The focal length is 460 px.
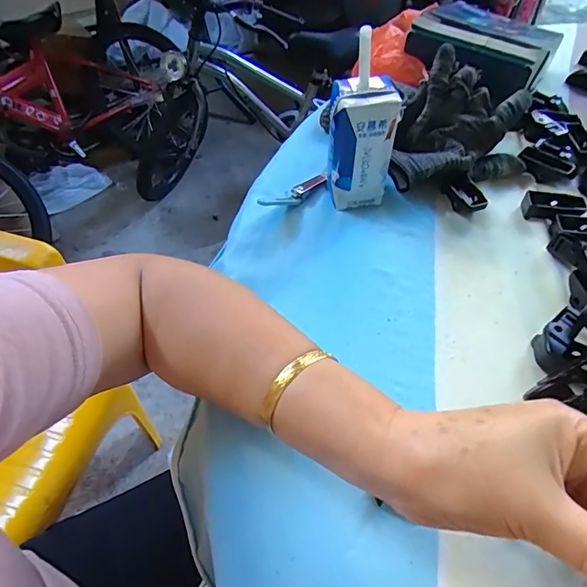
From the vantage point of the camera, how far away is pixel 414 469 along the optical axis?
0.18m

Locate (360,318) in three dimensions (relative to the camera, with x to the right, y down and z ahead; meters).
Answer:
(0.051, 0.019, 0.347)

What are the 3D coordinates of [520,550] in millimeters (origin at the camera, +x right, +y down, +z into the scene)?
(125, 141, 251)

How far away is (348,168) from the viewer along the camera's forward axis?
388mm

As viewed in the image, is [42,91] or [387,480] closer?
[387,480]

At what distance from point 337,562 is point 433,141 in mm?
365

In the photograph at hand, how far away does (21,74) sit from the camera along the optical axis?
1480 mm

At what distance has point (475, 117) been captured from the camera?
429 millimetres

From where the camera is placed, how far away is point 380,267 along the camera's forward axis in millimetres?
377

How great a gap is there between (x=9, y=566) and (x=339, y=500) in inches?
7.04

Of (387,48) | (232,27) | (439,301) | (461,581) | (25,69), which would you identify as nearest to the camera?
(461,581)

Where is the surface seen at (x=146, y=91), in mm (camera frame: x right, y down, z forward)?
(-571, -785, 1784)

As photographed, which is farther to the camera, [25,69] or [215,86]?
[215,86]

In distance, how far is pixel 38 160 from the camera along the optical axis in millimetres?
1718

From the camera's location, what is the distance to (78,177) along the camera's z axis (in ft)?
5.78

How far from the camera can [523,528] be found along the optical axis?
16.8 cm

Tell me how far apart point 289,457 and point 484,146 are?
350 millimetres

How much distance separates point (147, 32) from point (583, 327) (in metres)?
2.02

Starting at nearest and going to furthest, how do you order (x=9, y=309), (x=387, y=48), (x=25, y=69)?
(x=9, y=309)
(x=387, y=48)
(x=25, y=69)

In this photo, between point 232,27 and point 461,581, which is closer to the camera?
point 461,581

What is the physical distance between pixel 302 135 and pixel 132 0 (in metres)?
2.46

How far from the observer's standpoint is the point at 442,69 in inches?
16.55
